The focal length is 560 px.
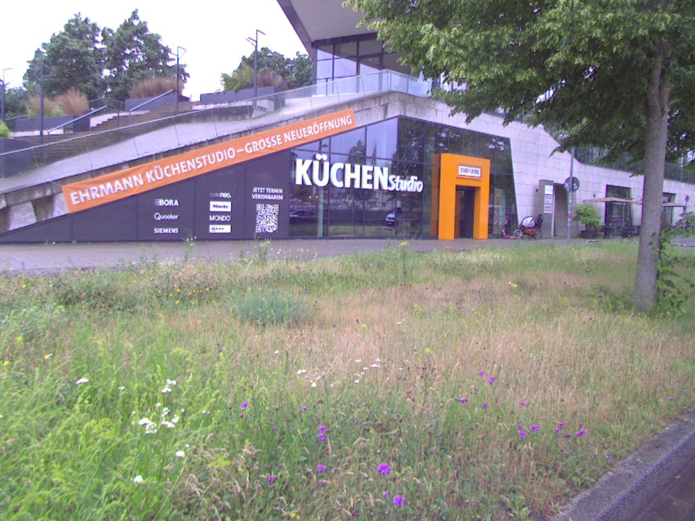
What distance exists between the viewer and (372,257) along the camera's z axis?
13.9 meters

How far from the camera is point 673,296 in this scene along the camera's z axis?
850 cm

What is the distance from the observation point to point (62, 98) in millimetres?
23075

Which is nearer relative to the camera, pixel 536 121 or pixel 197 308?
pixel 197 308

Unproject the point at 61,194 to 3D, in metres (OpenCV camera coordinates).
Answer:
(-8.21, -1.81, 15.20)

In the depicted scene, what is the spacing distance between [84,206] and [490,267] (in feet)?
37.5

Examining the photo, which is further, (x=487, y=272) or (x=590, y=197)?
(x=590, y=197)

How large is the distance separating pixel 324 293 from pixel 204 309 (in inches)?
87.6

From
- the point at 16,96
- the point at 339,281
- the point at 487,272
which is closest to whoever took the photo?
the point at 339,281

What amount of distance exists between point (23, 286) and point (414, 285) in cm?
566

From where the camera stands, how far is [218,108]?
2257cm

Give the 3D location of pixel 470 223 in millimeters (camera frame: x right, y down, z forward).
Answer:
(6325, -1907, 29981)

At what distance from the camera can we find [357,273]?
9763mm

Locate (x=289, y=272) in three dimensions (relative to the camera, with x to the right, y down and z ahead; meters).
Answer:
(-1.00, 0.19, 9.51)

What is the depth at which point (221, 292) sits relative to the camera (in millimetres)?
7478

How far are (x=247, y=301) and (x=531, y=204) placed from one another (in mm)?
30443

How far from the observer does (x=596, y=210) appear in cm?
3806

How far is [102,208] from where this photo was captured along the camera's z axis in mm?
16081

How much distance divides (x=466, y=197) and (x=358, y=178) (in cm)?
913

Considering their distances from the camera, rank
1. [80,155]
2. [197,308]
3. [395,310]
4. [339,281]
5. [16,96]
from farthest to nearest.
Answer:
[16,96], [80,155], [339,281], [395,310], [197,308]

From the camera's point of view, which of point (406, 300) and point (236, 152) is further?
point (236, 152)

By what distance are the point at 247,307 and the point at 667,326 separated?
15.9 feet

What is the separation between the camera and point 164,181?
1735cm
